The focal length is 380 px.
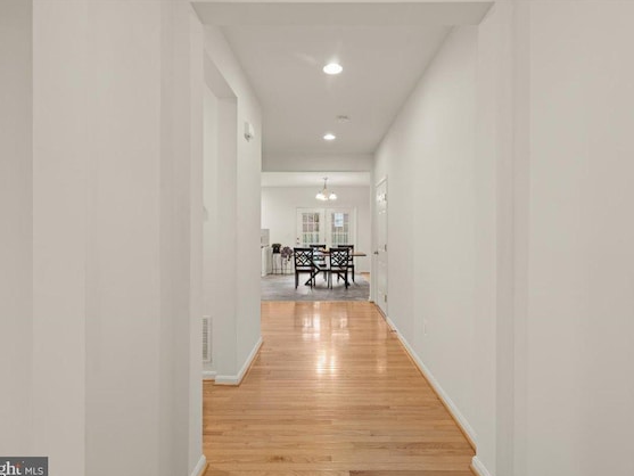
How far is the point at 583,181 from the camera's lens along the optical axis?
4.04ft

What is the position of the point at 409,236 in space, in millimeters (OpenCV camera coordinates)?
(960, -17, 3863)

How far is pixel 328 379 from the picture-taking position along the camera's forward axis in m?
3.09

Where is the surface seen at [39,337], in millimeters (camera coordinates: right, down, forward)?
(-766, 276, 1077)

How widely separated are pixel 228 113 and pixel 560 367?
2760mm

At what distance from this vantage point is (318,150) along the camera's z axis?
6.28 metres

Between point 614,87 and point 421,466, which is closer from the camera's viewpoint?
point 614,87

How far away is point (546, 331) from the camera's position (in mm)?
1434

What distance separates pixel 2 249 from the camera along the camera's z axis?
50.8 inches

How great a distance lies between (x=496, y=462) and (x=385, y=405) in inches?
40.0

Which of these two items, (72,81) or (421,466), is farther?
(421,466)

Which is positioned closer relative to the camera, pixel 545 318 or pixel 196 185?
pixel 545 318

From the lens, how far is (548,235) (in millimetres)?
1429

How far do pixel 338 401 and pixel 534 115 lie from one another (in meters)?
2.17

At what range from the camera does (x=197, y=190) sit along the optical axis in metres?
1.82

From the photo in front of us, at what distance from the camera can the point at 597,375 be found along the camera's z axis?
1.16 meters

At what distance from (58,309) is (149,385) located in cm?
59

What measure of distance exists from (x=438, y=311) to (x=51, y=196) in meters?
2.51

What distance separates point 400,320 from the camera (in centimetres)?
433

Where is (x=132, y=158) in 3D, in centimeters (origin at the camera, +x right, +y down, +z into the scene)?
(-67, -29, 140)

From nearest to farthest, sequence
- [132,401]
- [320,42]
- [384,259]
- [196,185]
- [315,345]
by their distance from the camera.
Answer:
[132,401], [196,185], [320,42], [315,345], [384,259]

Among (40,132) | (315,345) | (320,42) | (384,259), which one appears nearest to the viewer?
(40,132)

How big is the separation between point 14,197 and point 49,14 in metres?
0.59
